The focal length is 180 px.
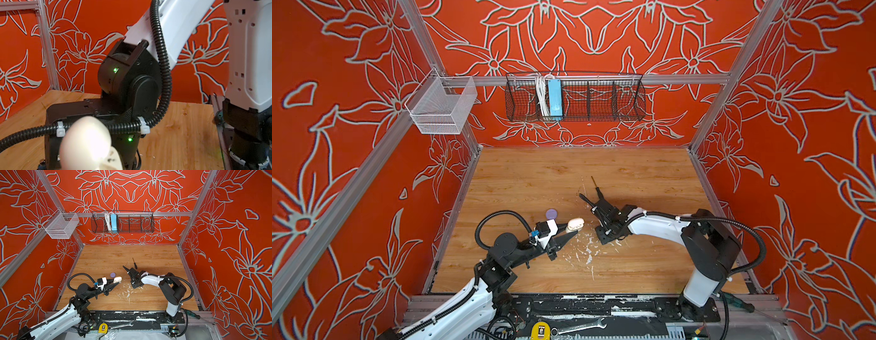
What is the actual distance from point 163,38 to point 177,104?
0.518 metres

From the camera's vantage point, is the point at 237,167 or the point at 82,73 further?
the point at 82,73

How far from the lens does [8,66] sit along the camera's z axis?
2.140 feet

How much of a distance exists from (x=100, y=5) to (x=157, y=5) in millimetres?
579

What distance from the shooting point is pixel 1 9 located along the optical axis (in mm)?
587

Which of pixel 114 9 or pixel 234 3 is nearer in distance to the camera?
pixel 234 3

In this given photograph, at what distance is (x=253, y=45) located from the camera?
13.22 inches

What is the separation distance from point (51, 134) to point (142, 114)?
102 millimetres

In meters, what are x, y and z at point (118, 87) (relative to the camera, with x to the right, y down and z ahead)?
(-0.021, 0.002, 0.204)

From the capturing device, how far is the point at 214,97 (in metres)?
0.754

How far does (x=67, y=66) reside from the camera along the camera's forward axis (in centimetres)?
88.0

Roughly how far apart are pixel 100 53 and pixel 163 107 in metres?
0.641

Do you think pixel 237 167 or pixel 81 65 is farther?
pixel 81 65

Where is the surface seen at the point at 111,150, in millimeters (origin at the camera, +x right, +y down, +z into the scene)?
(-11, 25, 76)

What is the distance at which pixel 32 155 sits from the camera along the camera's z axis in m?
0.461

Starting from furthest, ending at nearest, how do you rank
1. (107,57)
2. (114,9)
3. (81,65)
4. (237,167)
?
(81,65) > (114,9) > (237,167) > (107,57)

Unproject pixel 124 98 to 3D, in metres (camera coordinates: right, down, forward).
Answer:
(-0.015, 0.015, 0.210)

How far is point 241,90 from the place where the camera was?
1.267ft

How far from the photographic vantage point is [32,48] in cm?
77.1

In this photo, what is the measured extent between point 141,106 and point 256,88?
25.4 cm

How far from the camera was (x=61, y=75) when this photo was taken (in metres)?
0.911

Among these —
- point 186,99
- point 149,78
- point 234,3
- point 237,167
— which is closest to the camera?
point 149,78
